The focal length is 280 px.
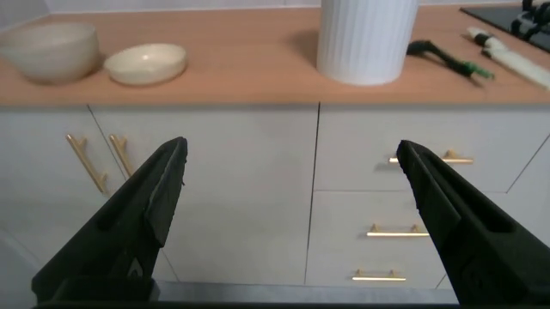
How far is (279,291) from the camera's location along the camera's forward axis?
36.12 inches

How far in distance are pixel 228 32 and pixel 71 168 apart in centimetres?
43.4

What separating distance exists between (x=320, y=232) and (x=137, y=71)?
1.614ft

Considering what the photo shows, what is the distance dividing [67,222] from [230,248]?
0.397m

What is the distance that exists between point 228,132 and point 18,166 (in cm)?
43.7

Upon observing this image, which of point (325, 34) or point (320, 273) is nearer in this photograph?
point (325, 34)

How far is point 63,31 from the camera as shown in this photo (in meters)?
0.491

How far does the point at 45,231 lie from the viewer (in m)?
0.698

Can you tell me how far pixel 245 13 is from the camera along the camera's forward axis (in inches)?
31.10

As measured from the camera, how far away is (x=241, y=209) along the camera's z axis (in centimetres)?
60.3

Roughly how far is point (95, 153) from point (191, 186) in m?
0.183

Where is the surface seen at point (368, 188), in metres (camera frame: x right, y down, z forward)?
(0.184, 0.069, 0.544)

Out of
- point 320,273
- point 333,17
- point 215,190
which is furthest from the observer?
point 320,273

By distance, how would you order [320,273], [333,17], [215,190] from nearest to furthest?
1. [333,17]
2. [215,190]
3. [320,273]

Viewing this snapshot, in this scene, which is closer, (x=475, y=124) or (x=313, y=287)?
(x=475, y=124)

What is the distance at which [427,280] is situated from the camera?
0.787 metres

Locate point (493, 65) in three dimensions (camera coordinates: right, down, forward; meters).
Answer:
(0.369, -0.146, 0.465)

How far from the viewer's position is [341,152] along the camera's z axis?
48.8 cm

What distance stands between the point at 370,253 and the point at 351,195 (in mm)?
236

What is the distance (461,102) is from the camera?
1.322ft

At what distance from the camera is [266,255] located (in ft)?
2.364

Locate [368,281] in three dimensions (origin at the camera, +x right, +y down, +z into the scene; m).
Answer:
(0.262, 0.355, 0.769)

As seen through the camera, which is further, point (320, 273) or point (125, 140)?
point (320, 273)
